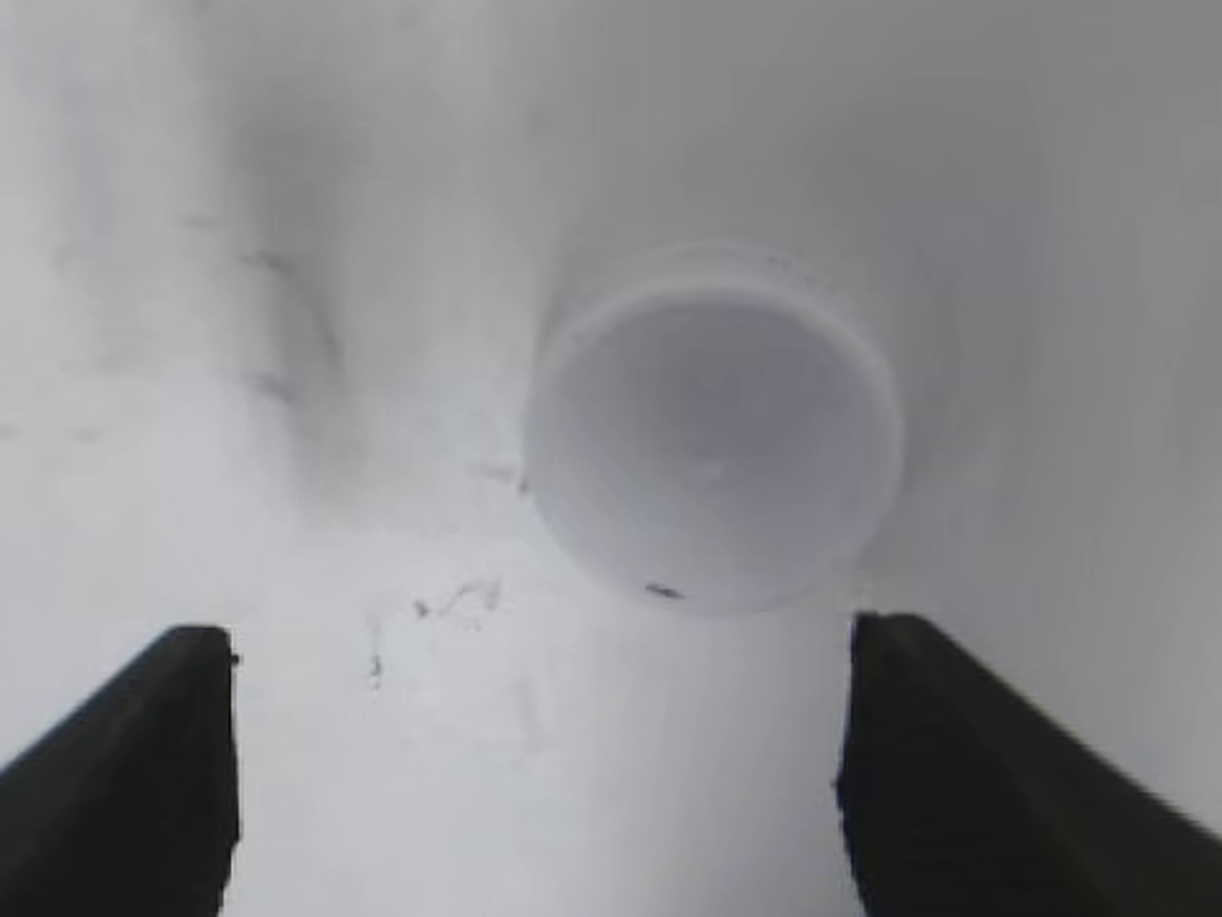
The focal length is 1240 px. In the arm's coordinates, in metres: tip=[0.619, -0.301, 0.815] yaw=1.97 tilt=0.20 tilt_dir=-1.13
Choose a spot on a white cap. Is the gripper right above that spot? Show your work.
White cap: at (715, 438)
Going straight down, the gripper lands at: (584, 578)
Offset right in the picture ≈ 0.015 m
Offset up in the picture ≈ 0.022 m
Picture right, in the arm's axes = (cos(yaw), sin(yaw)) = (cos(1.97), sin(1.97)) = (-0.389, 0.921)
Picture up, in the arm's axes = (-sin(yaw), cos(yaw)) = (-0.921, -0.389)
Move = offset right × picture right + offset up × picture up = 0.015 × (-0.389, 0.921) + 0.022 × (-0.921, -0.389) = (-0.026, 0.005) m
New position = tip + move = (0.619, -0.301) + (-0.026, 0.005) = (0.593, -0.296) m
Length of the move = √((-0.026)² + 0.005²) = 0.026 m
Lined up (within 0.02 m)? 0.026 ≥ 0.02, so no
